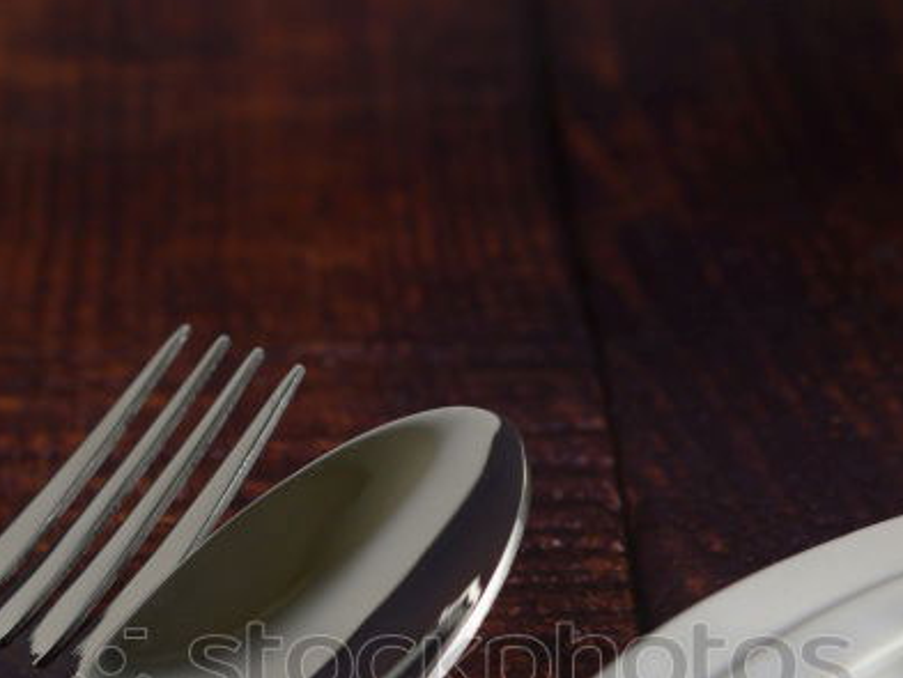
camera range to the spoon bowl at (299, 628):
0.386 m
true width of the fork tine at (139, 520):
0.003 m
